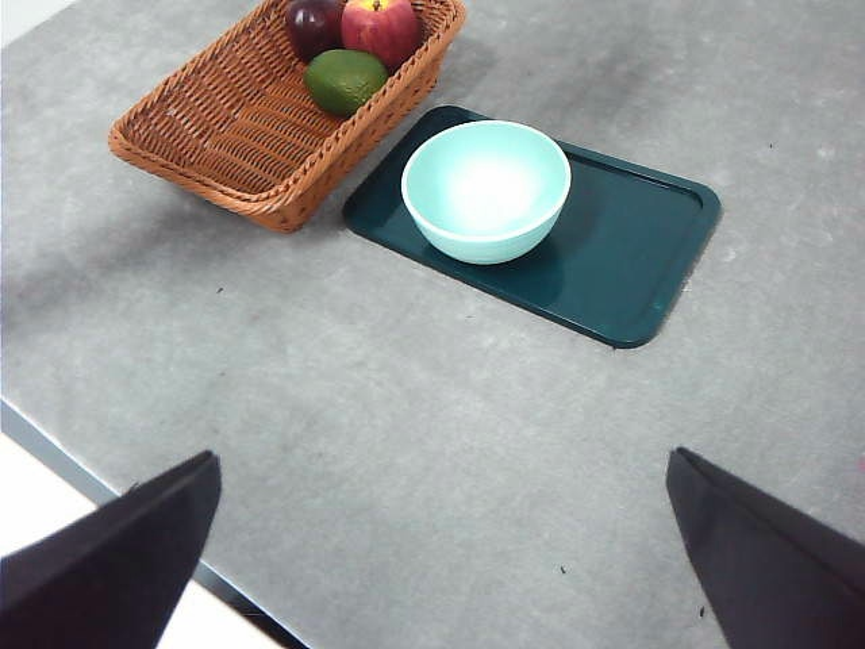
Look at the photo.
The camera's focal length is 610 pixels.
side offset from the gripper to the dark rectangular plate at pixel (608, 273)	right by 0.120 m
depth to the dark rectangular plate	0.444 m
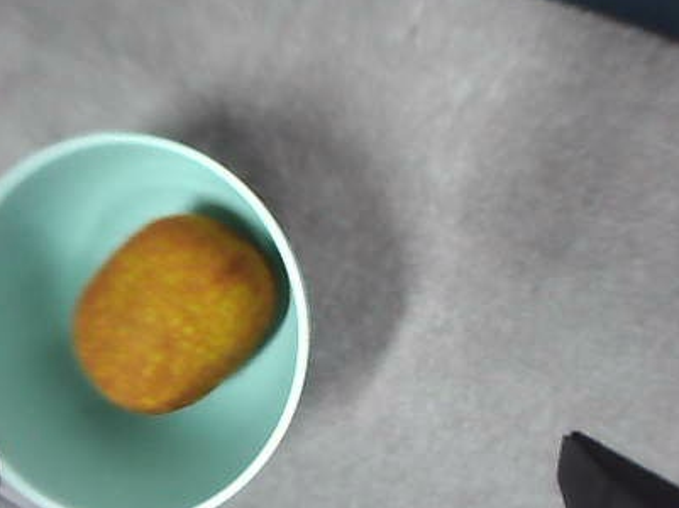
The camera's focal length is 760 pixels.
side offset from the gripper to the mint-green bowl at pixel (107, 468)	left by 0.057 m
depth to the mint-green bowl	0.252 m
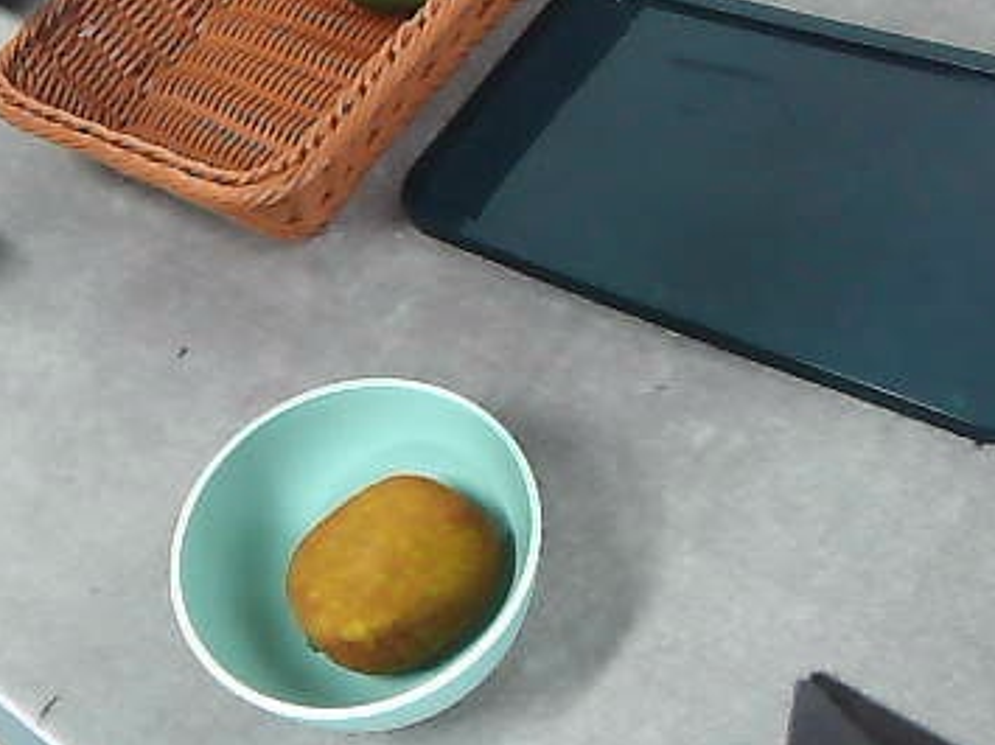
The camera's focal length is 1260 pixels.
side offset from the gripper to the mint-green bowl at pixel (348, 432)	right by 0.008 m
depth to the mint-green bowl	0.441 m
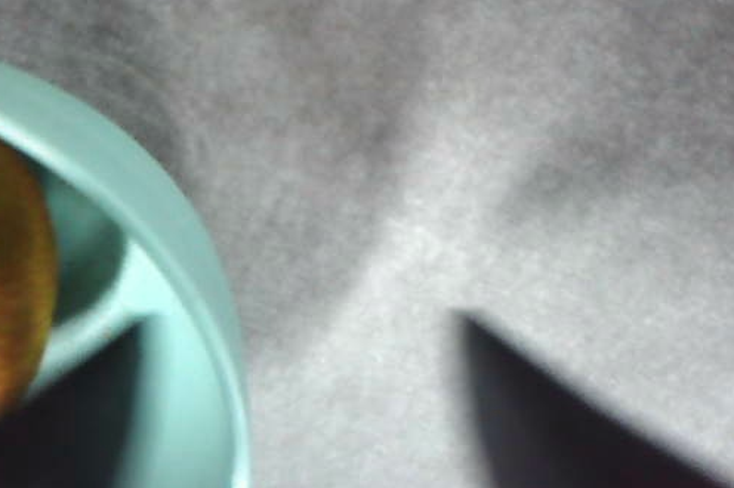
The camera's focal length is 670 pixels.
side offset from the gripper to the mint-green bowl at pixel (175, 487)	left by 0.024 m
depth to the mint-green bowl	0.122 m
